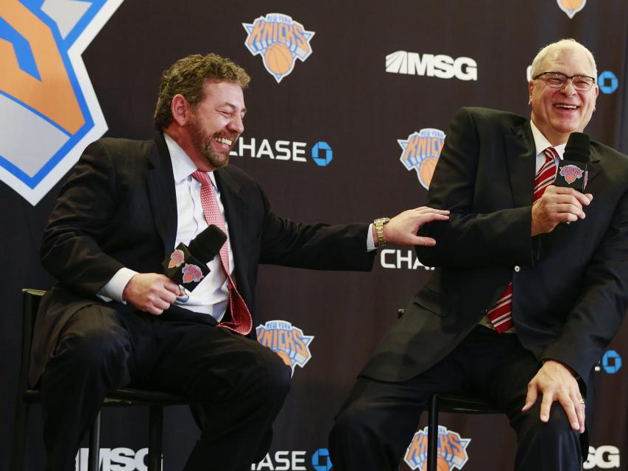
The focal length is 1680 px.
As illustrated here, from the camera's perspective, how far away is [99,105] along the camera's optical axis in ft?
23.5

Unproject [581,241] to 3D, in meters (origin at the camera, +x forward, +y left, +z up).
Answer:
(5.71, -0.91, -0.02)

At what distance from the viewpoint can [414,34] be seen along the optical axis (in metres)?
8.10

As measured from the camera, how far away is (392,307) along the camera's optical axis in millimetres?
7888

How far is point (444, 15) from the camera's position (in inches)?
323

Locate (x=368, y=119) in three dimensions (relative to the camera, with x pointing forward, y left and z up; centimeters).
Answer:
(792, -26, 55)

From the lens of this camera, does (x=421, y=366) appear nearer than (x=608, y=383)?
Yes

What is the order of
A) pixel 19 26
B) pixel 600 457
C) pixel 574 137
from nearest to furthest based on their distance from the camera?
pixel 574 137 < pixel 19 26 < pixel 600 457

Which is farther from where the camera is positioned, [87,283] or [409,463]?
[409,463]

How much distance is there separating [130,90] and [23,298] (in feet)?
5.50

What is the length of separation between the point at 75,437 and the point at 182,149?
163cm

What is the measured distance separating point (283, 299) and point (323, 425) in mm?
600

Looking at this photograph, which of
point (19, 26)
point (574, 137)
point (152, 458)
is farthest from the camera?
point (19, 26)

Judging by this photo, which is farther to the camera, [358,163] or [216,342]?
[358,163]

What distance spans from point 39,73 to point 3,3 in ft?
1.06

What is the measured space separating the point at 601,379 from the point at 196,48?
2602 millimetres

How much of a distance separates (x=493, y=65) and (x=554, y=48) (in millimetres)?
2225

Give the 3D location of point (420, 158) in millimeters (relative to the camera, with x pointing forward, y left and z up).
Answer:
(8059, -512, 369)

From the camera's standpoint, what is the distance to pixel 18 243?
6.96 m

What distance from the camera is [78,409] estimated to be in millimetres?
4965

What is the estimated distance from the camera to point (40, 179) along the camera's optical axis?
23.0 feet

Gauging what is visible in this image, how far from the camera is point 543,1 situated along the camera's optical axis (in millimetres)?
8454

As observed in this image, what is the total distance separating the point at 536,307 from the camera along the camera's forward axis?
5663 millimetres
